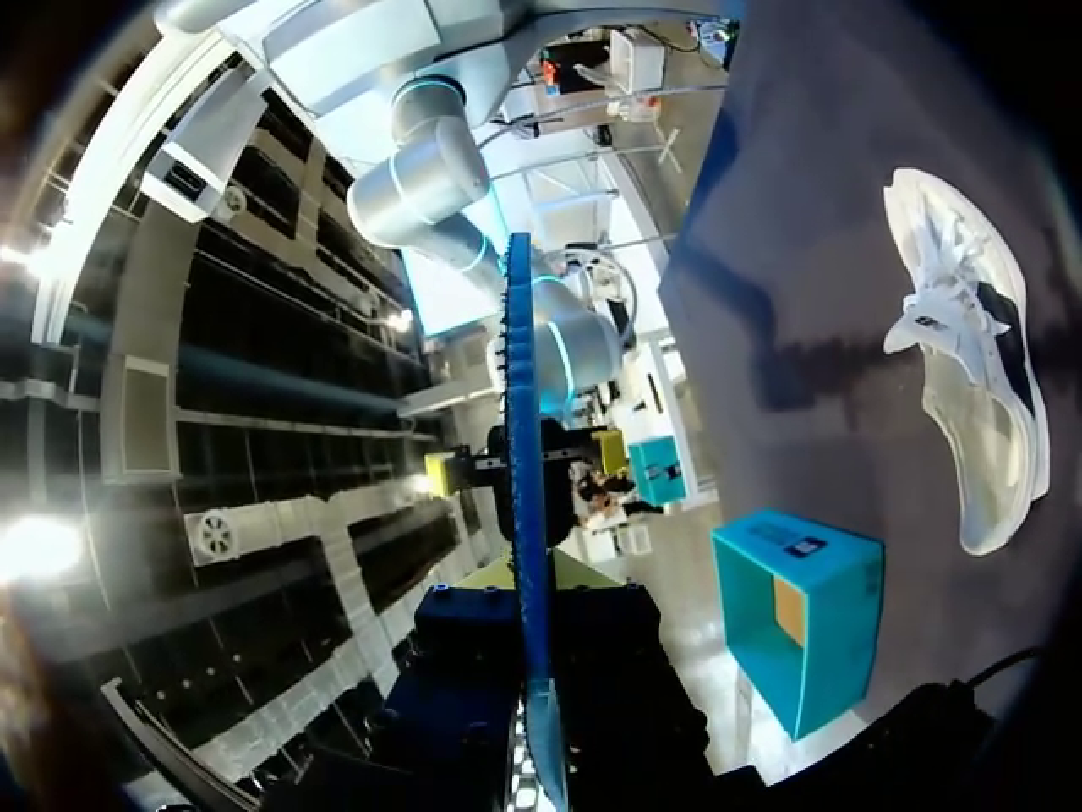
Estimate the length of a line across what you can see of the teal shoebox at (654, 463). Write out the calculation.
Actual size ≈ 29.3 cm
Edge pixels: (648, 439), (664, 504)
Size in the image = √((664 - 648)² + (504 - 439)²) = 67 px
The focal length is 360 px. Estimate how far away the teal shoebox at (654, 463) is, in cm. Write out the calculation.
Distance = focal length · actual size / size in the image = 360 · 29.3 / 67 = 157.4 cm
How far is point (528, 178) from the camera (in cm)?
292.1
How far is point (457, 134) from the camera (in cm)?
33.7
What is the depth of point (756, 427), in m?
0.62
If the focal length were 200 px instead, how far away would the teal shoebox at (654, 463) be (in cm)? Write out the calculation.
Distance = focal length · actual size / size in the image = 200 · 29.3 / 67 = 87.5 cm
